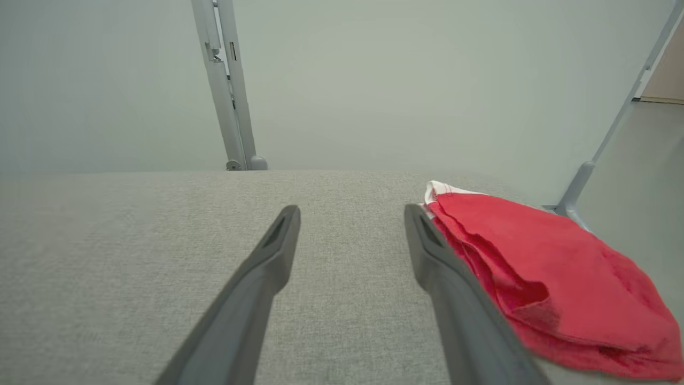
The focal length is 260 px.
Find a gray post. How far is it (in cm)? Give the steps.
Position in the image: (224, 91)
Edge pixels: (210, 88), (244, 81)
Apparent size = √((244 - 210)² + (88 - 81)²) = 35 px
Physical size ≈ 7.6 cm
Depth = focal length × physical size / apparent size = 260 × 7.6 / 35 = 56.5 cm
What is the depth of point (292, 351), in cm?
16.8
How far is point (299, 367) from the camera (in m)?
0.160
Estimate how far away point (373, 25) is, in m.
0.542
